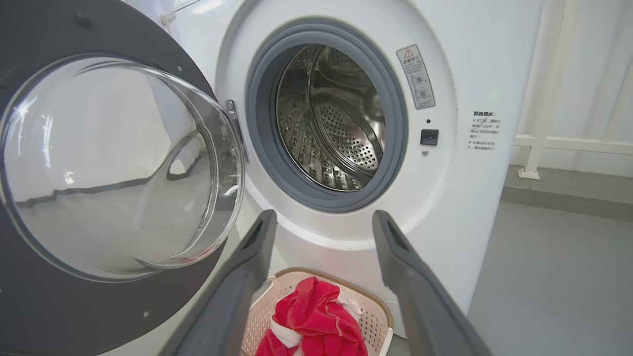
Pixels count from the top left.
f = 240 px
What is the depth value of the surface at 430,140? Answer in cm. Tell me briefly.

The surface at 430,140 sits 33.6 cm from the camera.

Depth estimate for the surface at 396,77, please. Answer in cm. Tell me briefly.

Along the camera's viewing axis, the surface at 396,77 is 32.8 cm out.

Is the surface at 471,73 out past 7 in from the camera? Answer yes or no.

Yes

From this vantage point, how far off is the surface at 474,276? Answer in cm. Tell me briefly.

The distance from the camera to the surface at 474,276 is 37.1 cm.

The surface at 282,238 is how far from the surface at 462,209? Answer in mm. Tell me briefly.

The surface at 462,209 and the surface at 282,238 are 400 mm apart.

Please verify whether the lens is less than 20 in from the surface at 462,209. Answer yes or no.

Yes

